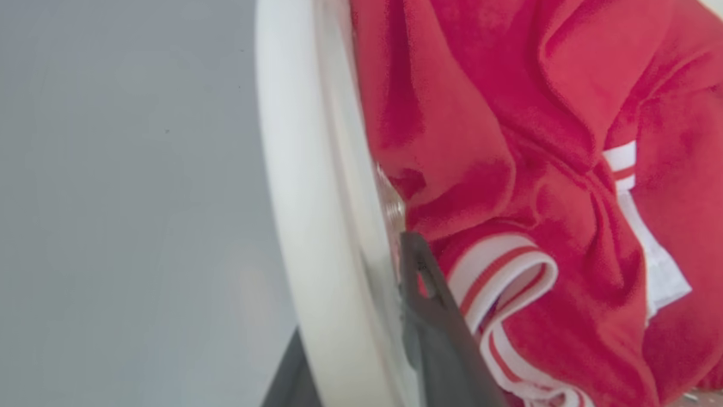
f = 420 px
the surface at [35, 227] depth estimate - 229 mm.
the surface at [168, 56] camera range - 223 mm.
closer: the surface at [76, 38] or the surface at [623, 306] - The surface at [623, 306].
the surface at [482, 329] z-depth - 118 mm.
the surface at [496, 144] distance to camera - 102 mm.
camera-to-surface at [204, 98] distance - 222 mm.
